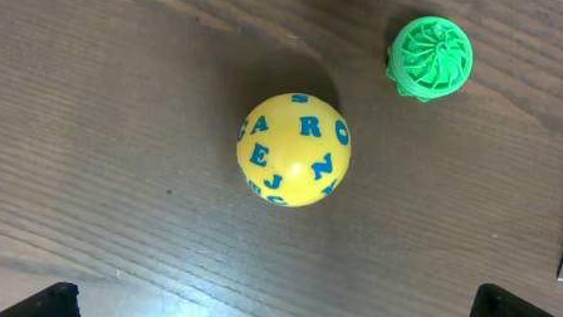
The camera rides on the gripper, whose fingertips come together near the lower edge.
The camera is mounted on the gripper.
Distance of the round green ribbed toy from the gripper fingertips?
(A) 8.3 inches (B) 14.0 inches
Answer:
(A)
